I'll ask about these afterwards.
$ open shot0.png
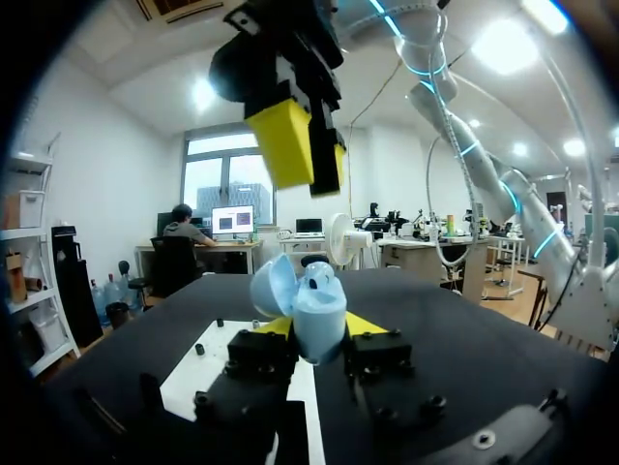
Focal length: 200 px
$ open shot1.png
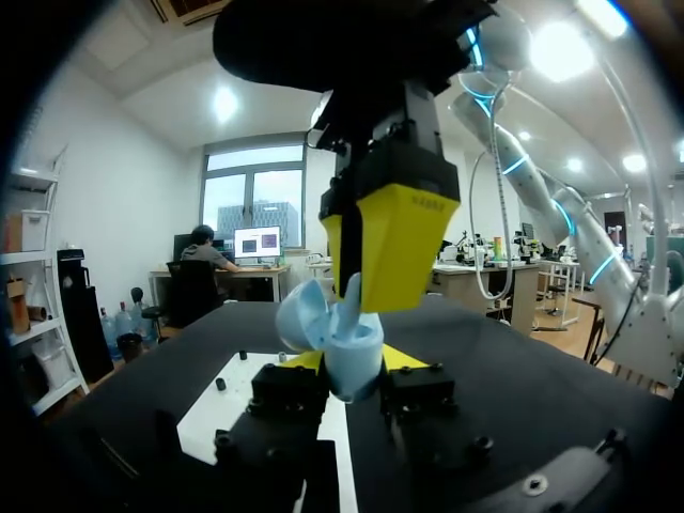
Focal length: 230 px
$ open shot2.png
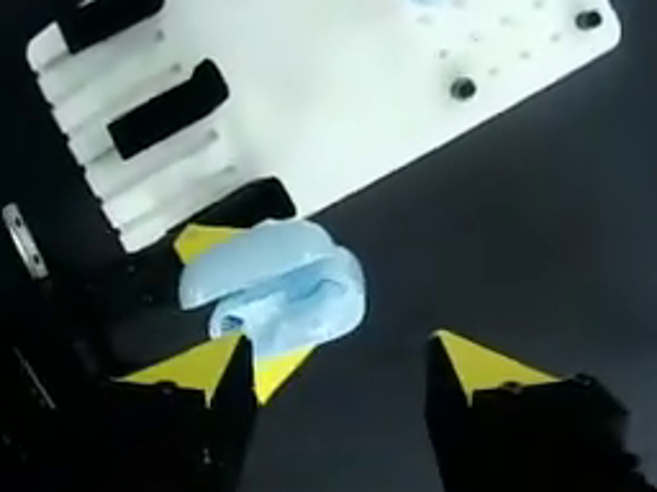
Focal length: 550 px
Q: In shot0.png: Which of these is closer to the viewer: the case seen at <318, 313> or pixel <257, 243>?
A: The case seen at <318, 313>.
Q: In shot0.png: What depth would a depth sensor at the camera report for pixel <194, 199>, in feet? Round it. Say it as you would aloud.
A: Nine feet.
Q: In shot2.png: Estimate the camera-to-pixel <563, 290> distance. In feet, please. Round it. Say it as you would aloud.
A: One foot.
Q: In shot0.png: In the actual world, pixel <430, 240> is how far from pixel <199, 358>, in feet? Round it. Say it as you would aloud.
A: Six feet.
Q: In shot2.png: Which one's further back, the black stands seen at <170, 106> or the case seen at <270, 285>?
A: The black stands.
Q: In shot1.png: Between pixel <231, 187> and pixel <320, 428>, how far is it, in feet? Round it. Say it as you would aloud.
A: Eleven feet.
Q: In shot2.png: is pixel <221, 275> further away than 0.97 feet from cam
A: No.
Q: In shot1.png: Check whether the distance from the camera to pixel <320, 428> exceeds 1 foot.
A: No.
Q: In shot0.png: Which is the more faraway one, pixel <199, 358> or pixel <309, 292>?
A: Pixel <199, 358>.
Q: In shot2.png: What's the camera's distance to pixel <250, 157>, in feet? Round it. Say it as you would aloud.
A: One foot.
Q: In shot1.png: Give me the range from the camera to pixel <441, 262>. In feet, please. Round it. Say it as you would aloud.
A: Six feet.
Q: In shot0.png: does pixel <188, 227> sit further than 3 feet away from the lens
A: Yes.
